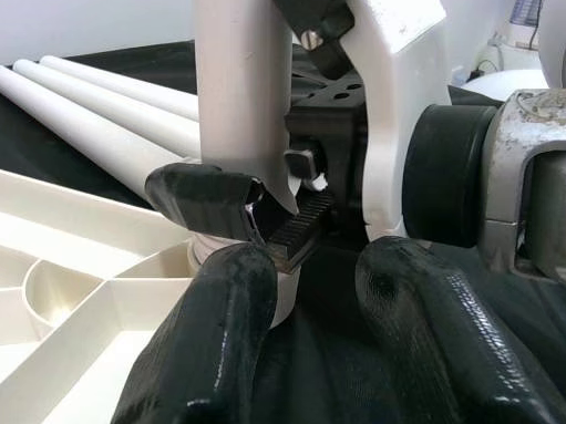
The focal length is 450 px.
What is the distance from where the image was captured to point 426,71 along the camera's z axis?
0.138 meters

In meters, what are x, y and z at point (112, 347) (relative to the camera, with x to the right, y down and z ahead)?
(-0.074, 0.059, 0.192)

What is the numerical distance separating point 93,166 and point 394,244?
30.5 cm

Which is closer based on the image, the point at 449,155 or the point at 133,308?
the point at 449,155

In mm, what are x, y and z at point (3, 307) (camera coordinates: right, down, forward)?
(-119, 41, 188)

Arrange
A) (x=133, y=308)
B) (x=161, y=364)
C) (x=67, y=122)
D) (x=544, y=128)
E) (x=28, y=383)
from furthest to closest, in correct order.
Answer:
(x=67, y=122) → (x=133, y=308) → (x=28, y=383) → (x=544, y=128) → (x=161, y=364)

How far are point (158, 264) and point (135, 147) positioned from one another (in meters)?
0.110

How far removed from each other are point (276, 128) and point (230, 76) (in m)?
0.024

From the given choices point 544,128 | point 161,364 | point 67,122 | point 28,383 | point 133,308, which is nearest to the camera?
point 161,364

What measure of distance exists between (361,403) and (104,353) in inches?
4.27

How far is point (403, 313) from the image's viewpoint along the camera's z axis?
7.7 cm

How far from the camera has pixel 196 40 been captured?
0.158 meters

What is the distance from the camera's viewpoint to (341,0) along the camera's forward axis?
0.120 meters

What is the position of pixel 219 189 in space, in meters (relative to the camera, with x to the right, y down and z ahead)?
(-0.021, -0.008, 0.153)

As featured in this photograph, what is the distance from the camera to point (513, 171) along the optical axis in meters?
0.119

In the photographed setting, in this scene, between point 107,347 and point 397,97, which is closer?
point 397,97

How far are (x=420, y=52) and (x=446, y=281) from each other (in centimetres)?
8.5

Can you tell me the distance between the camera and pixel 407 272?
7.7 centimetres

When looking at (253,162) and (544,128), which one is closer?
(544,128)

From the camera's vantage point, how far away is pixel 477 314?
0.065 m

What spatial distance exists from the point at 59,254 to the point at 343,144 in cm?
17.0

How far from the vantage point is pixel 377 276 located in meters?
0.087

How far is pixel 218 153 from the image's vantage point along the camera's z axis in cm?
16.9
